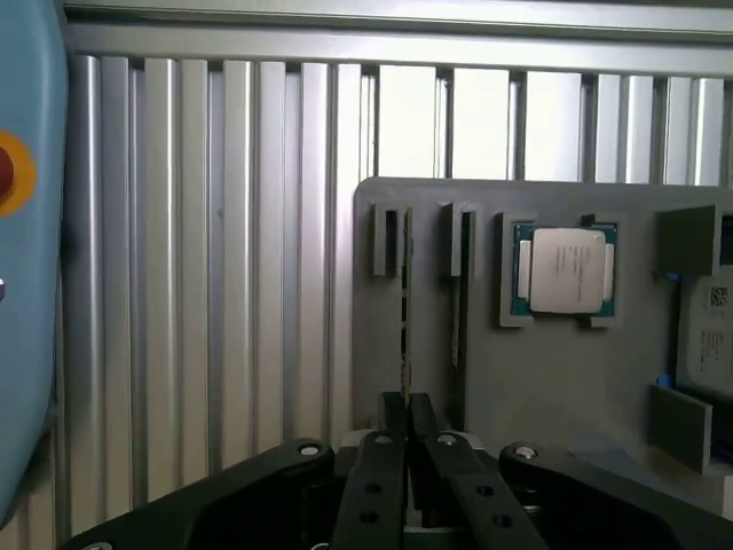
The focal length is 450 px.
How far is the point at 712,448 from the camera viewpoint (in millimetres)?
207

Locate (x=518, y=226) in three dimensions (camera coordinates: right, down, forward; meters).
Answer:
(0.074, -0.026, 0.219)

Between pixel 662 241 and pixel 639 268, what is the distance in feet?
0.057

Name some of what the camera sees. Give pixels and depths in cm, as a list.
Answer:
- processor chip [562, 268]: 21.6 cm
- tray [549, 377]: 23.3 cm
- grey slotted holder [387, 241]: 22.5 cm
- ram [406, 327]: 22.8 cm

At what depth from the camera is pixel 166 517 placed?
0.078 metres

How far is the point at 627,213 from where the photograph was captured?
231mm

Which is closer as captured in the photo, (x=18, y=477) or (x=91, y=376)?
(x=18, y=477)

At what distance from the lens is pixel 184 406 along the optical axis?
0.761 ft

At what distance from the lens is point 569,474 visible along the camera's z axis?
0.302 ft

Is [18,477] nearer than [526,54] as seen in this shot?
Yes

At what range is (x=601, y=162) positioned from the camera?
0.238 metres

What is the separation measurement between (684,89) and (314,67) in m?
0.198

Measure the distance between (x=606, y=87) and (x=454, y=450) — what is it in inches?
8.74

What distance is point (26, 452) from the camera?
0.635 ft

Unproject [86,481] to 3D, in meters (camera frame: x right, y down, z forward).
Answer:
(-0.144, 0.104, 0.230)

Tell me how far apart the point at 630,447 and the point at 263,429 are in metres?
0.194

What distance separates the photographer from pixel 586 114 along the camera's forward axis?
0.239 metres
